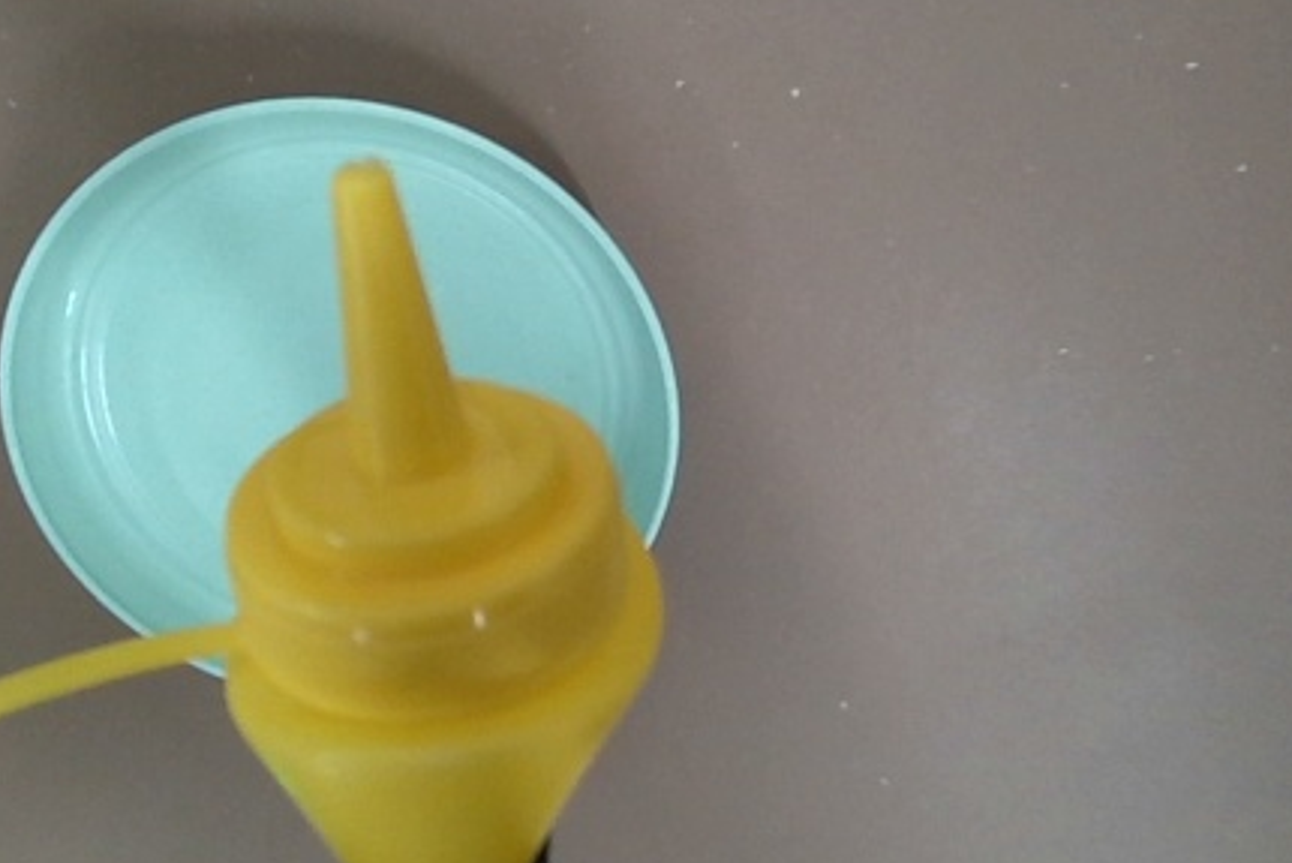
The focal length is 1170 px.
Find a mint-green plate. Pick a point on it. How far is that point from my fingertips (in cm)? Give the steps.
Where the fingertips would meet: at (495, 828), depth ~ 16.4 cm
Mint-green plate: at (175, 302), depth ~ 34.3 cm
Ahead = object depth - fingertip depth = 34.3 - 16.4 = 17.9 cm
Right of the fingertips ~ -10.6 cm
Down from the fingertips ~ -9.0 cm
Total distance = sqrt(ahead**2 + right**2 + down**2) = sqrt(17.9**2 + (-10.6)**2 + (-9.0)**2) = 22.7 cm
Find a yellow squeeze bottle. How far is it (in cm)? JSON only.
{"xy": [440, 648], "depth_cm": 14.1}
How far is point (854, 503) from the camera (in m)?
0.388
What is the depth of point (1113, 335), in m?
0.362
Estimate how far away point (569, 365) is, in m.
0.355
